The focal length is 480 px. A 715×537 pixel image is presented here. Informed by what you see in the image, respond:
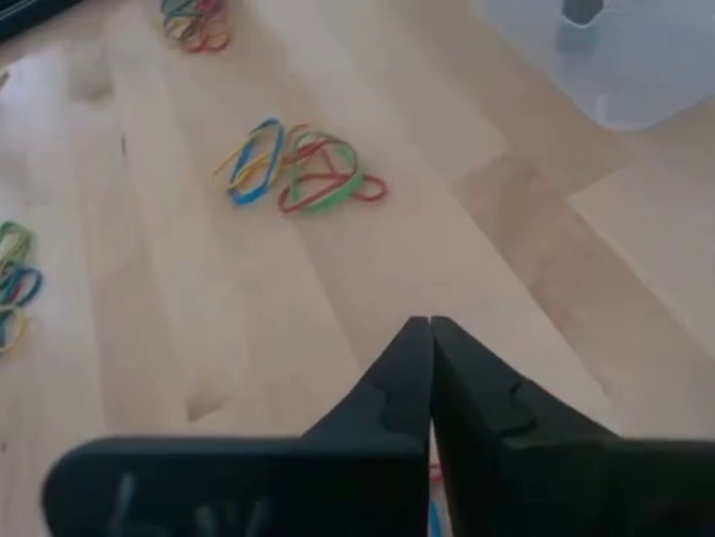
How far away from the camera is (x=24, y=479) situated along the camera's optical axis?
10.63 inches

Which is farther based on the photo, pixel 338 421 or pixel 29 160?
pixel 29 160

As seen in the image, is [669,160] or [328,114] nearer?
[669,160]

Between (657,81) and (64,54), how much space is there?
1.806 ft

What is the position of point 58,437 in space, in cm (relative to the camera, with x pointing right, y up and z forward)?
(-16.7, -9.5, 27.8)

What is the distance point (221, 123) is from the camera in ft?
1.251

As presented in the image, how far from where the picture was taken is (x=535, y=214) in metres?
0.262

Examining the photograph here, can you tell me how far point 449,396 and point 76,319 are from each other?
1.007 ft

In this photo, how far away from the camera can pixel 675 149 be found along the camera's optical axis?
10.11 inches

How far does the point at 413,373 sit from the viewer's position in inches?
2.99

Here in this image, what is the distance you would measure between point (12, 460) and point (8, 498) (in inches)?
0.83

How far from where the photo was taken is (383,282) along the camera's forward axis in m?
0.268

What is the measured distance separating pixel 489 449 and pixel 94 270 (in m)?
0.336

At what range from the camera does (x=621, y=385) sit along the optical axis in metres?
0.207

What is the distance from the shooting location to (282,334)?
0.269m

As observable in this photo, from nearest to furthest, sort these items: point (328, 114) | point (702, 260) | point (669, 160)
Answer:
point (702, 260) < point (669, 160) < point (328, 114)

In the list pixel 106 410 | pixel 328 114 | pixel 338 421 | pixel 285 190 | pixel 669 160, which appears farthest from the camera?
pixel 328 114

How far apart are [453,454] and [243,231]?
0.256 meters

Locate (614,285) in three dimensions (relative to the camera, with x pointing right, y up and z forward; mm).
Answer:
(125, -8, 230)

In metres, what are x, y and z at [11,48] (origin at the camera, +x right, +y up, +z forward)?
(-0.387, 0.246, 0.556)

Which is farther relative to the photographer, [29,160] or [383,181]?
[29,160]

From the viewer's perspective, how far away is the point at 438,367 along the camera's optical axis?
0.085 meters

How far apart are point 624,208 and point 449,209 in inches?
3.67
